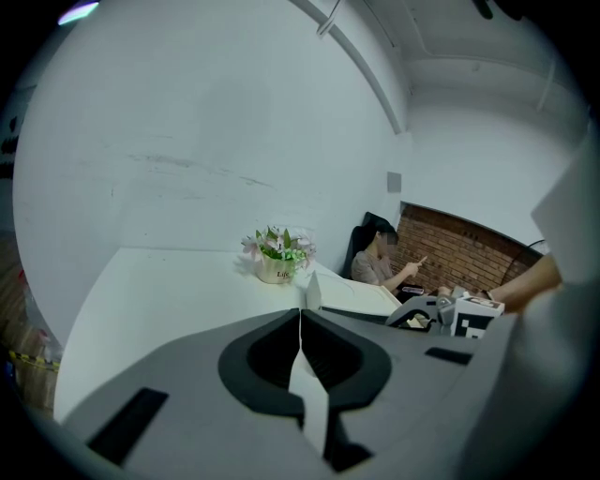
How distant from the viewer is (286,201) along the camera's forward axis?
2.057 feet

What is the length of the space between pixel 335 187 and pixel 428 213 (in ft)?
4.309

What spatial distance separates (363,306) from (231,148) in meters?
0.616

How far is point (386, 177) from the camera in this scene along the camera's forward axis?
4.236 ft

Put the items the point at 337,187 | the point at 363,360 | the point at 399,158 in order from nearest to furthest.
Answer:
the point at 363,360 < the point at 337,187 < the point at 399,158

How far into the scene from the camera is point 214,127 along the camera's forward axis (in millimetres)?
341

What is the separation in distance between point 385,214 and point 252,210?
1.472 m

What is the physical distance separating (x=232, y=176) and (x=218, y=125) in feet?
0.599

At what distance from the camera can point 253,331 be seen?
0.232 feet

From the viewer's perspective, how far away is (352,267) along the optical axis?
1.017 metres

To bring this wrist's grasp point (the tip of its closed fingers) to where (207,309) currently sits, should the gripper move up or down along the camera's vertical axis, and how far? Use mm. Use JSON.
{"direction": "down", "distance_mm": 90}

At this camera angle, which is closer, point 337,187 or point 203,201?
point 203,201

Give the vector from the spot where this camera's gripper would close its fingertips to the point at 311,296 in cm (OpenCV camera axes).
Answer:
(2.2, 9.4, 24.9)

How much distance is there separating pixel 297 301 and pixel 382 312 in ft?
0.736

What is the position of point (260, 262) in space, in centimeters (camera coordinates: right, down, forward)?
(-12.0, 6.6, 41.1)

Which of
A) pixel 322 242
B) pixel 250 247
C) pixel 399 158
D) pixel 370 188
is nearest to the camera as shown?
pixel 250 247

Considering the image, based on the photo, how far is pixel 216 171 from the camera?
1.323 ft

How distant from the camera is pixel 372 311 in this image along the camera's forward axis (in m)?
0.287

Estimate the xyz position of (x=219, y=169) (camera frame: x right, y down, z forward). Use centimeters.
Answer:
(-27.0, -24.1, 40.9)

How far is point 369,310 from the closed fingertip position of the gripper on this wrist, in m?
0.260

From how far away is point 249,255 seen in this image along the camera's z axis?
1.820 feet

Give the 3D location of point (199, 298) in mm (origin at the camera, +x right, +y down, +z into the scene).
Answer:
(-224, 129, 263)

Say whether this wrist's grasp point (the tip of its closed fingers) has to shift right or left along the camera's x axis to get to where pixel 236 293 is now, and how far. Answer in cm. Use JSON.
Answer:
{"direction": "left", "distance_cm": 16.7}

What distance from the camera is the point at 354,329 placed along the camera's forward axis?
73 millimetres

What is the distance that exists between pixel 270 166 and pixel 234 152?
0.487 feet

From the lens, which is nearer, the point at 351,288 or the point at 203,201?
the point at 351,288

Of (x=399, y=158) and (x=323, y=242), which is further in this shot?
(x=399, y=158)
